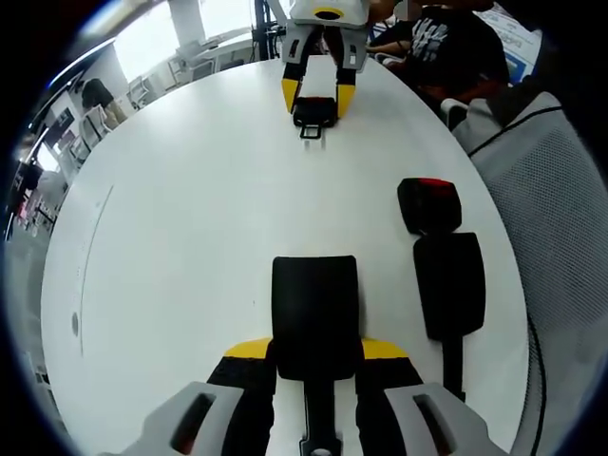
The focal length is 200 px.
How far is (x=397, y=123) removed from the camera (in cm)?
22.1

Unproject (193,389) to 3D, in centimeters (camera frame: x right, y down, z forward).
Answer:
(-4.3, 5.2, 4.7)

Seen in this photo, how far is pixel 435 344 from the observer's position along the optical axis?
0.389ft

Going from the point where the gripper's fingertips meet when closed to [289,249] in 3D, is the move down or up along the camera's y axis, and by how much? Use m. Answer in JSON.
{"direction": "up", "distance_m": 0.053}

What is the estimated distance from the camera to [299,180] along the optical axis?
0.182 m

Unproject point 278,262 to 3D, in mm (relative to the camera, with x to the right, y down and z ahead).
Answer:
(-20, 12, 113)

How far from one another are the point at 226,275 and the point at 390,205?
0.150 meters

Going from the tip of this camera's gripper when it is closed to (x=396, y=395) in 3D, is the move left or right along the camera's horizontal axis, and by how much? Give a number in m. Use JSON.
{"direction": "right", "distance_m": 0.024}

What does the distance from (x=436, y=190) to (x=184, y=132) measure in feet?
1.151

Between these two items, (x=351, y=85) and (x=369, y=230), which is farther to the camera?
(x=351, y=85)

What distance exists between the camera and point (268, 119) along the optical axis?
23.0 centimetres

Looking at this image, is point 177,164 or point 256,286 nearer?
point 256,286

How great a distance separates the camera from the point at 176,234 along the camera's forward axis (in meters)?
0.165

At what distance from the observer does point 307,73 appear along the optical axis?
0.306 meters

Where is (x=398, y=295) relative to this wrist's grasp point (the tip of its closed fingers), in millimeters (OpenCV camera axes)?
(59, -18, 21)

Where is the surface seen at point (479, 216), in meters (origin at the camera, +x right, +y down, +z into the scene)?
(0.176, -0.027, 0.161)

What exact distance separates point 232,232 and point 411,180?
0.514ft

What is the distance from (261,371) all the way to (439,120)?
368 mm

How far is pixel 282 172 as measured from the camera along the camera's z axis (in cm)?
18.7

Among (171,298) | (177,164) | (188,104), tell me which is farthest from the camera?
(188,104)

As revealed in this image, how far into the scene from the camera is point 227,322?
0.133 metres

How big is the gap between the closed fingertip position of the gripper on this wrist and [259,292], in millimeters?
55

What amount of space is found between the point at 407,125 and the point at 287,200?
0.197 m

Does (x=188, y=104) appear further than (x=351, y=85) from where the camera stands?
Yes

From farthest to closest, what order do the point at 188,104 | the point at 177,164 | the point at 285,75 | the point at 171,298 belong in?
the point at 188,104
the point at 177,164
the point at 285,75
the point at 171,298

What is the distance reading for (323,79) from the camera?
0.288 m

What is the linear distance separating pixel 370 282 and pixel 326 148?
0.472 feet
